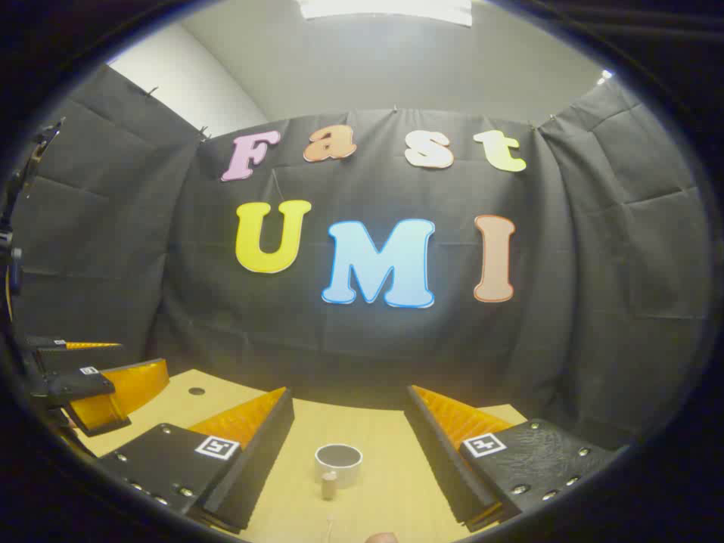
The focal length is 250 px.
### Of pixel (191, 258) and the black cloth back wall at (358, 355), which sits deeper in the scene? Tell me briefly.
It would be pixel (191, 258).

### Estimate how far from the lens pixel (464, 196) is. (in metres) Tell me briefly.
It's roughly 0.771 m from the lens.

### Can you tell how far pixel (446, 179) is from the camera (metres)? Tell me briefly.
0.797 m, roughly.

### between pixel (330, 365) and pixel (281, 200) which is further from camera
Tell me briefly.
That's pixel (281, 200).

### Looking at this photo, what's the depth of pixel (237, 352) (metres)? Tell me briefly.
Roughly 0.794 m.

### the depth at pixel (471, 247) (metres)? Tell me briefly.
I'd say 0.719 m.

